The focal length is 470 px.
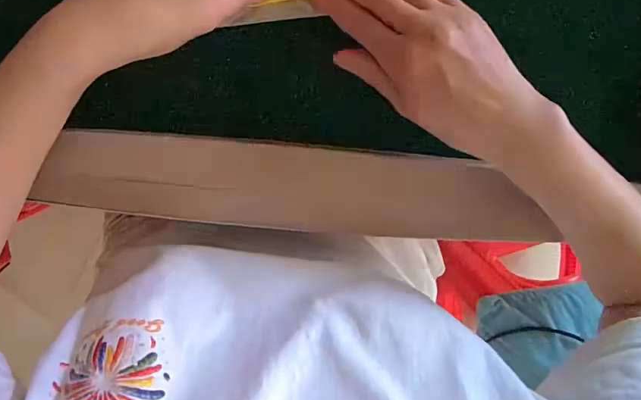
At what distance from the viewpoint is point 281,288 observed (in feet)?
0.909

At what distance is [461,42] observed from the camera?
239mm

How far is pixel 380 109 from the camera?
0.291 m

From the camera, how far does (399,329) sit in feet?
0.862

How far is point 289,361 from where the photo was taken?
0.232 m

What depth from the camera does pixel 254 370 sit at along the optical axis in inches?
8.82

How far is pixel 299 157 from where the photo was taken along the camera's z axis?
0.995 feet

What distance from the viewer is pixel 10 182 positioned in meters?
0.214

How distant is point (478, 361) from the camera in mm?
255

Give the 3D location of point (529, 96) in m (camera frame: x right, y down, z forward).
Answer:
(0.121, -0.056, 0.242)
